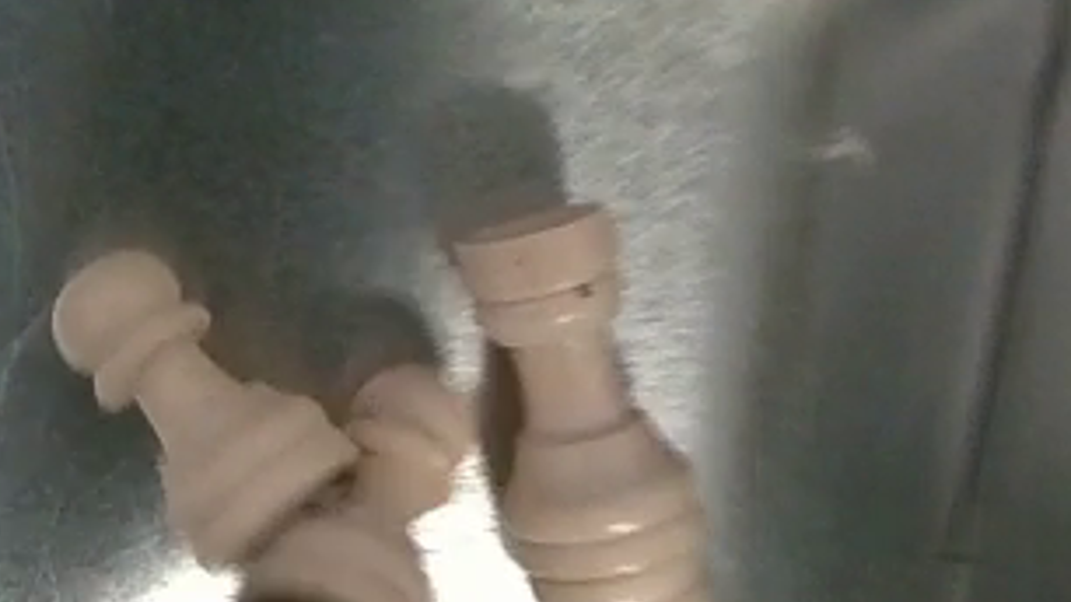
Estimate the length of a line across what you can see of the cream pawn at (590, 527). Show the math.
Physical size ~ 1.7 cm
Endpoints: (515, 552), (695, 493)
Apparent size = sqrt((695 - 515)**2 + (552 - 493)**2) = 189 px
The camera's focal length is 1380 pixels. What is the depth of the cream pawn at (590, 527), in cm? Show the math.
Distance from the camera = focal length * physical size / apparent size = 1380 * 1.7 / 189 = 12.4 cm
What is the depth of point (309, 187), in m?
0.126
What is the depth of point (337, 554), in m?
0.109
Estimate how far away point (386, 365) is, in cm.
12.9
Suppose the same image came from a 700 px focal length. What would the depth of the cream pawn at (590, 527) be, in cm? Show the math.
Distance from the camera = focal length * physical size / apparent size = 700 * 1.7 / 189 = 6.3 cm
